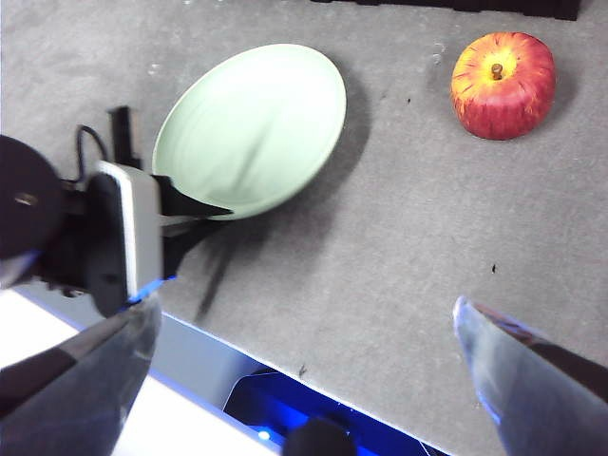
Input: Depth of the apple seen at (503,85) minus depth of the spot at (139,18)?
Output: -11.0 in
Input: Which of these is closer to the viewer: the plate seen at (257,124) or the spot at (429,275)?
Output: the spot at (429,275)
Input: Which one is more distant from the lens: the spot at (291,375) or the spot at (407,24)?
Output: the spot at (407,24)
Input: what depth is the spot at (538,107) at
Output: 11.4 in
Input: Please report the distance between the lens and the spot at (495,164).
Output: 13.1 in
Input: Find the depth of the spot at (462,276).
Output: 12.3 in
